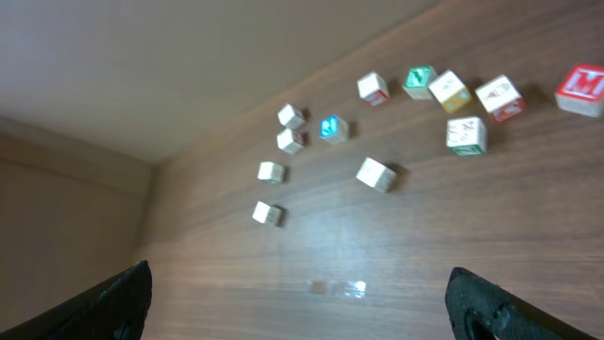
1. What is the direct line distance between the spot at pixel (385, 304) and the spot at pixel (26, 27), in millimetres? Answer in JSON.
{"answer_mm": 700}
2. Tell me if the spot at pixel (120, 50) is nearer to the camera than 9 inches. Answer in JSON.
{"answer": false}
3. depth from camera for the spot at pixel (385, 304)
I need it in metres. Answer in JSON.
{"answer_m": 0.351}
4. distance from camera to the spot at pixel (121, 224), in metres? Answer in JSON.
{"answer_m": 0.925}
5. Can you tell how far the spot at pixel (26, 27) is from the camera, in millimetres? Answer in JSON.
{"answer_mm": 510}
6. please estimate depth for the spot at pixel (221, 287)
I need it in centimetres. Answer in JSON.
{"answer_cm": 57.5}
